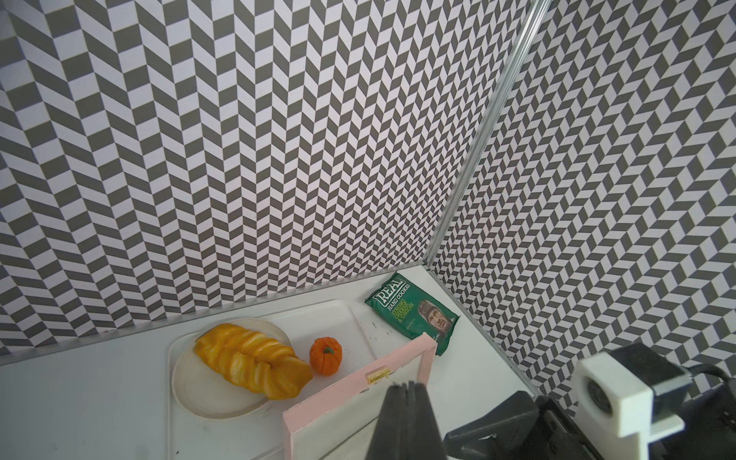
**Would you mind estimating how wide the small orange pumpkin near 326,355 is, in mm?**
69 mm

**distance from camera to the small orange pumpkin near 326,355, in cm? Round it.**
54 cm

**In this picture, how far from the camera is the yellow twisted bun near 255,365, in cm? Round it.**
47 cm

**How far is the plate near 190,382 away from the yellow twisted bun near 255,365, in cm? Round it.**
13 cm

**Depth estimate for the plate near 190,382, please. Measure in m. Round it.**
0.48 m

